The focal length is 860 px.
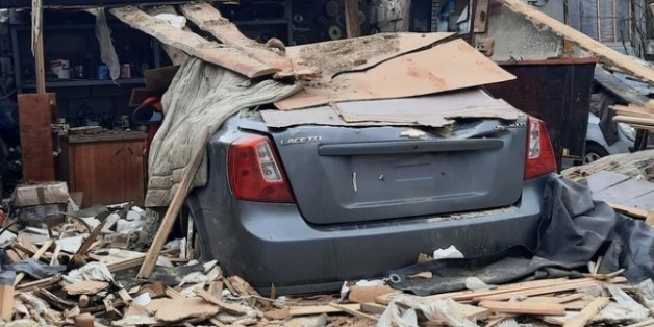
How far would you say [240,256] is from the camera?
4175 millimetres

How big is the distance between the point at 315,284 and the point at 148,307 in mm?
803

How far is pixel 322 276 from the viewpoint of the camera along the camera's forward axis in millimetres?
4092

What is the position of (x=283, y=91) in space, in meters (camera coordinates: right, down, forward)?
(-0.24, -0.40, 4.74)

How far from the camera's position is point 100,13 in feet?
30.9

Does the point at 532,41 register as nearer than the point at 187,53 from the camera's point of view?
No

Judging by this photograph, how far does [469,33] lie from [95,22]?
180 inches

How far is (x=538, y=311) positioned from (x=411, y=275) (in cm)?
72

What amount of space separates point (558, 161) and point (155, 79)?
3881 millimetres

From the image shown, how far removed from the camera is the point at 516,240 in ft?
14.6

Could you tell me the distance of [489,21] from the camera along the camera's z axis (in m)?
9.85

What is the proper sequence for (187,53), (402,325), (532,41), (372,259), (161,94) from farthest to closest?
(532,41) > (161,94) > (187,53) > (372,259) > (402,325)

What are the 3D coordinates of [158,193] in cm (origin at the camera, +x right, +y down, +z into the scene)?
(-100, 17, 518)

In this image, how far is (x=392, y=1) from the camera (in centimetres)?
1061

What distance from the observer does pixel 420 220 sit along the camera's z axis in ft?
13.9

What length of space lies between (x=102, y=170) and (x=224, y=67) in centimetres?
315

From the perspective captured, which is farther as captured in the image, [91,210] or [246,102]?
[91,210]

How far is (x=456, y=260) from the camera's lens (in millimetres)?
4254

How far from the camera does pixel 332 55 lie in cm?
574

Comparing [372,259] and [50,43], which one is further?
[50,43]

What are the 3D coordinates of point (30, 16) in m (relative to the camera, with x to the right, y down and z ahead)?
(-3.47, -1.73, 10.17)

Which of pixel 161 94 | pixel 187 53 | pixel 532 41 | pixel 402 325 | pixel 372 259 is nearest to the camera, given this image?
pixel 402 325

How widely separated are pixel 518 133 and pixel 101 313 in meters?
2.27
